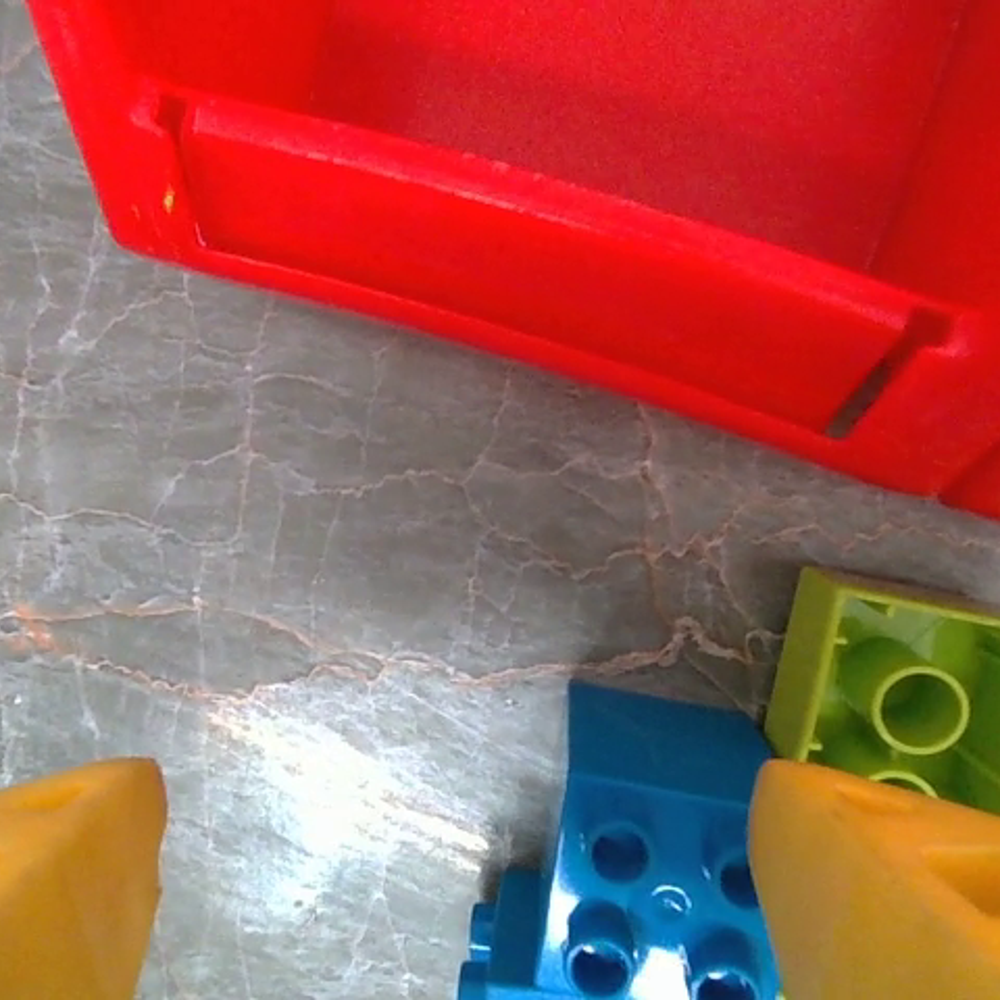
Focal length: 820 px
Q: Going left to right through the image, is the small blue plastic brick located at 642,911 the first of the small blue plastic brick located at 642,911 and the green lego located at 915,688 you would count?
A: yes
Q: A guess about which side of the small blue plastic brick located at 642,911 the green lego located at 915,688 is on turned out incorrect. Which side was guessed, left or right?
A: left
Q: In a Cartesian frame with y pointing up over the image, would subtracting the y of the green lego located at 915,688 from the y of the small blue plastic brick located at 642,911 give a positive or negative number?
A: negative
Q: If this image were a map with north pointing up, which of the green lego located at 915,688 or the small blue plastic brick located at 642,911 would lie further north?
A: the green lego
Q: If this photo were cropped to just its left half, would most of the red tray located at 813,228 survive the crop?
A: no
